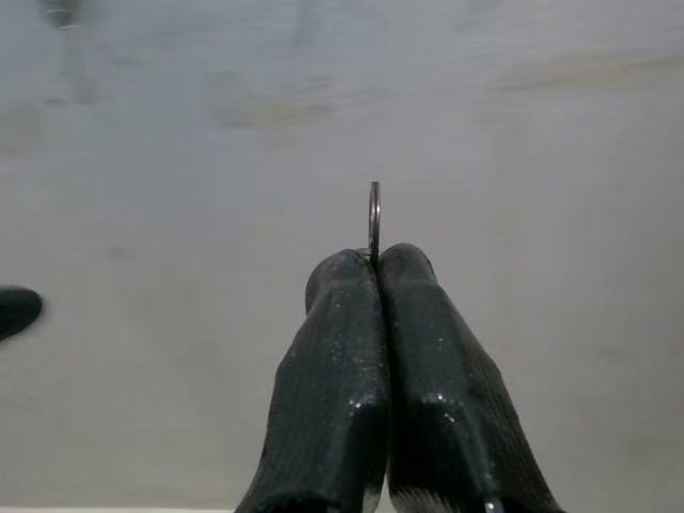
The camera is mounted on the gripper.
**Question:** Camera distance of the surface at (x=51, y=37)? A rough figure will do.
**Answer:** ~431 millimetres

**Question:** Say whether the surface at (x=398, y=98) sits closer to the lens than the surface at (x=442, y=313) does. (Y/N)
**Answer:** N

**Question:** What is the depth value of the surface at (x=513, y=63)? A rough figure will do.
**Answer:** ~382 millimetres

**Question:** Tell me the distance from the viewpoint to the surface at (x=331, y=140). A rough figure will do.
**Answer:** ~436 millimetres

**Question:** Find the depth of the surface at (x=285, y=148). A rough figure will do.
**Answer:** ~445 millimetres

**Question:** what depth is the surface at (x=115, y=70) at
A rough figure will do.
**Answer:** ~434 millimetres

